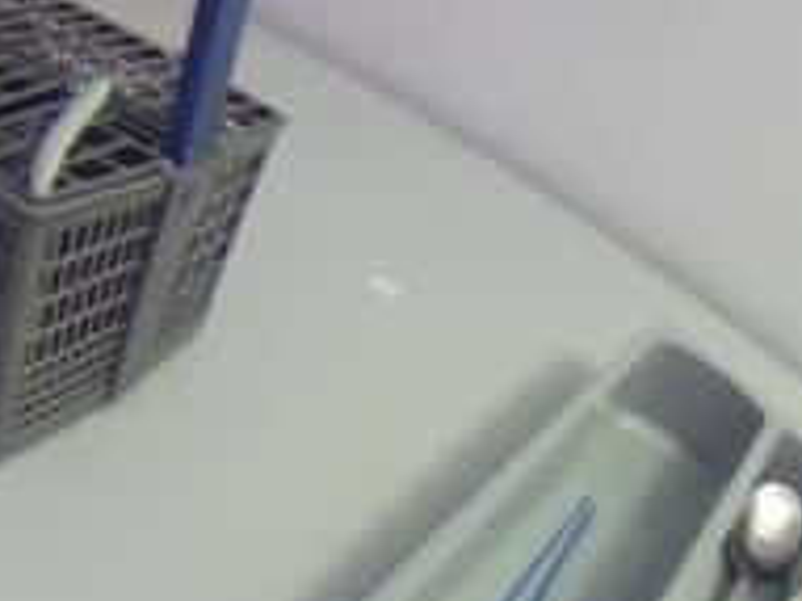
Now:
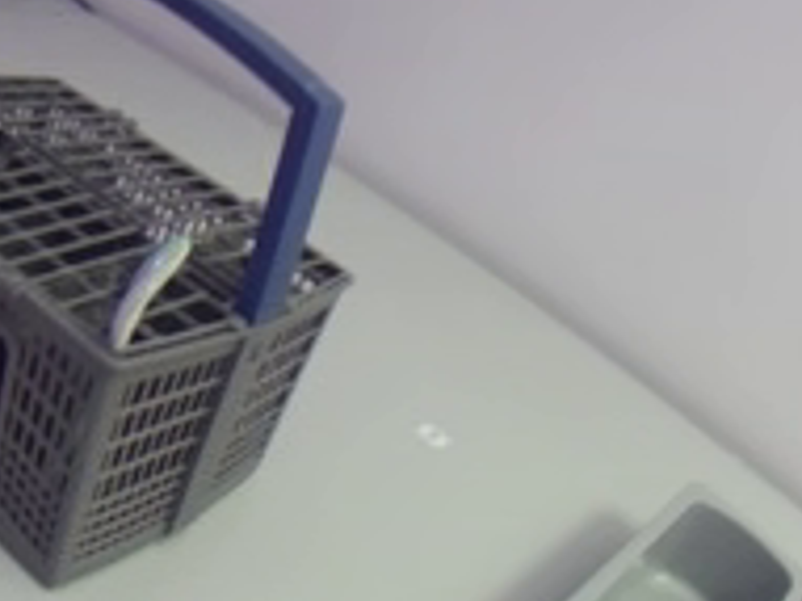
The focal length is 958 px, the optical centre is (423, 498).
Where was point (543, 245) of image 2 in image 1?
[490, 96]
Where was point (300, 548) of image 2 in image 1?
[250, 405]
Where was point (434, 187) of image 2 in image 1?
[375, 44]
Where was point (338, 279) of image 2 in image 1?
[272, 120]
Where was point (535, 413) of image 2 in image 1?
[489, 262]
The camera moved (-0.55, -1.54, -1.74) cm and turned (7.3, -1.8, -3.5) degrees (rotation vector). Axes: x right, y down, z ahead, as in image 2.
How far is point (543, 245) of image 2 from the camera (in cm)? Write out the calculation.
In image 1: (490, 96)
Lens distortion: too large to triangulate
Depth ~ 78.0 cm
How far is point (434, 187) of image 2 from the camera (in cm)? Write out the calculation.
In image 1: (375, 44)
Lens distortion: too large to triangulate
Depth ~ 81.1 cm
